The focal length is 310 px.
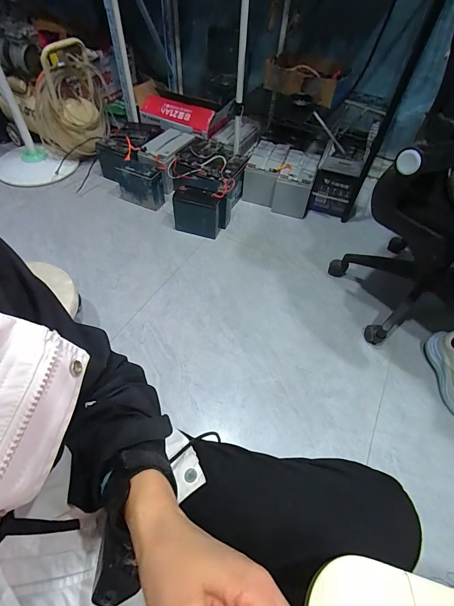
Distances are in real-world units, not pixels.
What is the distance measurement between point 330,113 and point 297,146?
0.637ft

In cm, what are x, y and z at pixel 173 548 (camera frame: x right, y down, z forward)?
(-3.1, 14.4, 18.2)

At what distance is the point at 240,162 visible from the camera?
4.393 ft

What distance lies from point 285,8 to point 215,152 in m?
0.54

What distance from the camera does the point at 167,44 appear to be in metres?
1.64

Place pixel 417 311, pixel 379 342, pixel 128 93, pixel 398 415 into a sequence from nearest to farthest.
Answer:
pixel 398 415 → pixel 379 342 → pixel 417 311 → pixel 128 93

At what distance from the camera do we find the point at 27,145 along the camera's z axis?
59.93 inches

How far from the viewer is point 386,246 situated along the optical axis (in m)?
1.29

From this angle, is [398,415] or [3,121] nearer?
[398,415]

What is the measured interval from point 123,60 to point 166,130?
0.34 meters

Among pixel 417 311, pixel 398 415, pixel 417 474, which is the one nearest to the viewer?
pixel 417 474

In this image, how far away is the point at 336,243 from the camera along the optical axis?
4.247 ft

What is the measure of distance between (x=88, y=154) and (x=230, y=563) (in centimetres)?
169.6

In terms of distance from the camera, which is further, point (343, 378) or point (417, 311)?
point (417, 311)

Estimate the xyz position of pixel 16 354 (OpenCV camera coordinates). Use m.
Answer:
(-0.123, 0.030, 0.182)

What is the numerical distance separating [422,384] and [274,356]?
17.62 inches

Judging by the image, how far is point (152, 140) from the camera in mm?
1432

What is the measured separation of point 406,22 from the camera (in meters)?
1.23

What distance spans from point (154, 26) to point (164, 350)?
1.61 metres

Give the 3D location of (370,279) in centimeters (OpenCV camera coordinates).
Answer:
(54.4, -8.9, 117.8)

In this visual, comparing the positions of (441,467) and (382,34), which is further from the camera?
(382,34)

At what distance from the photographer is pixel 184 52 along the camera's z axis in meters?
1.65

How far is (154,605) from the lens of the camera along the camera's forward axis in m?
0.17
